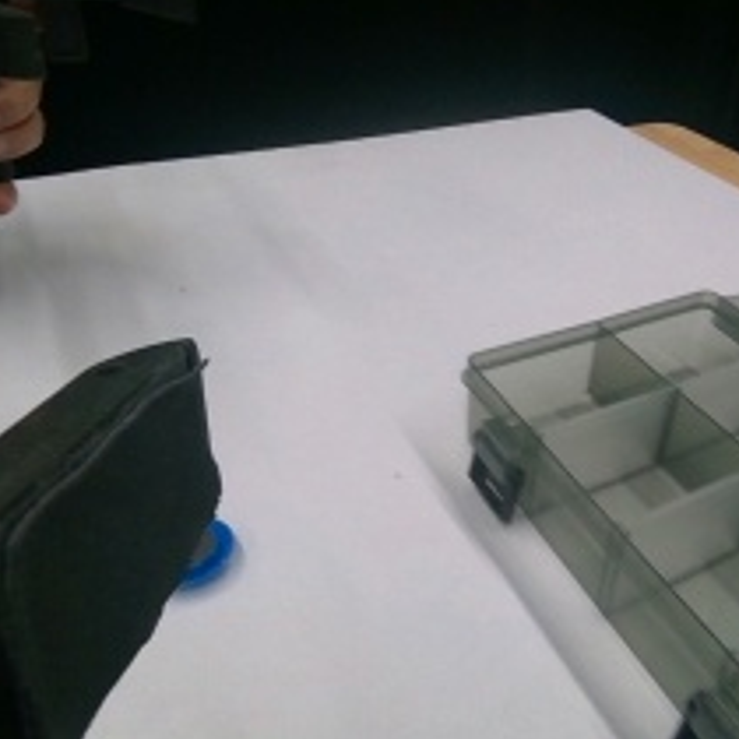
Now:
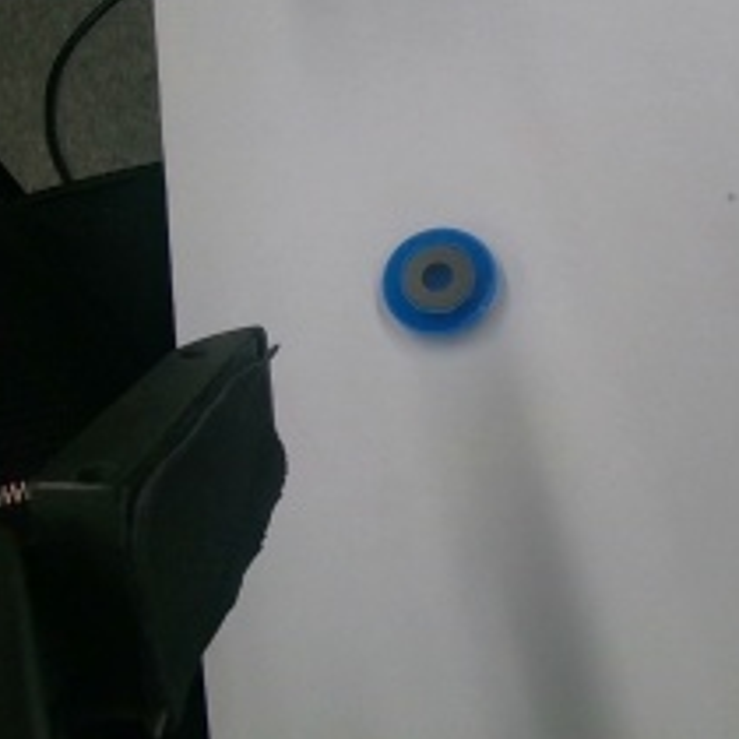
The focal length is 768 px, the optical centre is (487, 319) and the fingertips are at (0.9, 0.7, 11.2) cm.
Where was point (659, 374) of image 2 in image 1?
[364, 586]
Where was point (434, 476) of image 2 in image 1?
[188, 693]
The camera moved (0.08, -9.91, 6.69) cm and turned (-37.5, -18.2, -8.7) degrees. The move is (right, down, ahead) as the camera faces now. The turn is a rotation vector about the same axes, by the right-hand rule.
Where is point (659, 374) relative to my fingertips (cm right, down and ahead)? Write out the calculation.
Match in image 1: (364, 586)
Lens distortion: small
Without the rotation = (364, 586) rotated by (37.5, 18.2, 8.7) degrees = (619, 60)
Shift in y = 60 − 374 = -314 px
Pixels from centre = 60 − 319 = -259 px
Depth = (focal length × move down − pixels from centre × move ahead) ÷ shift = (768 × (-9.91) − (-259) × 6.69) ÷ (-314) = (-7610.88 − (-1732.71)) ÷ (-314) = -5878.17 ÷ (-314) = 18.7 cm
Right of the camera = (x − centre x) × depth ÷ focal length = (659 − 487) × 18.7 ÷ 768 = 4.2 cm
Down from the camera = (y − centre y) × depth ÷ focal length = (374 − 319) × 18.7 ÷ 768 = 1.3 cm
From the fingertips = (right, down, depth) − fingertips = (4.2, 1.3, 18.7) − (0.9, 0.7, 11.2) = (3.3, 0.6, 7.5) cm
Is that point where the fingertips would close? no
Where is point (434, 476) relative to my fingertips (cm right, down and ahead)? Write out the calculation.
Match in image 1: (188, 693)
Lens distortion: small
Without the rotation = (188, 693) rotated by (37.5, 18.2, 8.7) degrees = (454, 129)
Shift in y = 129 − 476 = -347 px
Pixels from centre = 129 − 319 = -190 px
Depth = (focal length × move down − pixels from centre × move ahead) ÷ shift = (768 × (-9.91) − (-190) × 6.69) ÷ (-347) = (-7610.88 − (-1271.1)) ÷ (-347) = -6339.78 ÷ (-347) = 18.3 cm
Right of the camera = (x − centre x) × depth ÷ focal length = (434 − 487) × 18.3 ÷ 768 = -1.3 cm
Down from the camera = (y − centre y) × depth ÷ focal length = (476 − 319) × 18.3 ÷ 768 = 3.7 cm
From the fingertips = (right, down, depth) − fingertips = (-1.3, 3.7, 18.3) − (0.9, 0.7, 11.2) = (-2.2, 3.0, 7.1) cm
Is that point where the fingertips would close? no
